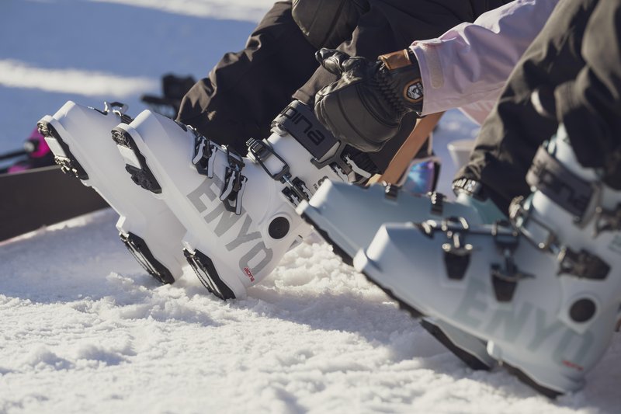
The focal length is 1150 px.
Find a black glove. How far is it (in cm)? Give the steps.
Location: (368, 96)
Edge pixels: (318, 119), (420, 74)
Size in the image = √((420 − 318)² + (119 − 74)²) = 111 px
Actual size ≈ 14.4 cm
Depth = focal length × actual size ÷ size in the image = 1150 × 14.4 ÷ 111 = 149.2 cm
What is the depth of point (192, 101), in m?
1.88
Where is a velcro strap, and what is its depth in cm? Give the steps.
Location: (560, 183)
Edge pixels: (532, 160), (586, 207)
Size in the image = √((586 − 532)² + (207 − 160)²) = 72 px
Actual size ≈ 7.4 cm
Depth = focal length × actual size ÷ size in the image = 1150 × 7.4 ÷ 72 = 118.2 cm
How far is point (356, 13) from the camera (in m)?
1.69
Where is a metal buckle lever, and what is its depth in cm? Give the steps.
Location: (234, 184)
Edge pixels: (232, 212), (234, 154)
Size in the image = √((234 − 232)² + (212 − 154)²) = 58 px
Actual size ≈ 8.1 cm
Depth = focal length × actual size ÷ size in the image = 1150 × 8.1 ÷ 58 = 160.6 cm
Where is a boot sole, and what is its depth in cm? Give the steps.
Location: (146, 258)
Edge pixels: (122, 232), (170, 283)
Size in the image = √((170 − 122)² + (283 − 232)²) = 70 px
Actual size ≈ 10.2 cm
Depth = focal length × actual size ÷ size in the image = 1150 × 10.2 ÷ 70 = 167.6 cm
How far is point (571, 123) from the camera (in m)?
1.17
